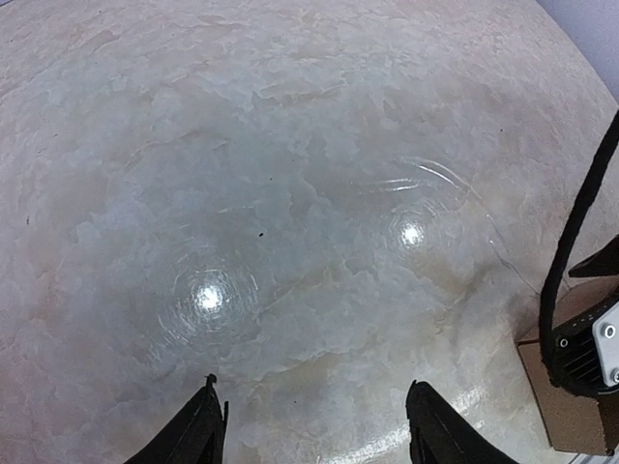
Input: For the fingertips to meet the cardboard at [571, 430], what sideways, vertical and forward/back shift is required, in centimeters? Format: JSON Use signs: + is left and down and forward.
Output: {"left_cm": -19.2, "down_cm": 11.9, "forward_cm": 2.5}
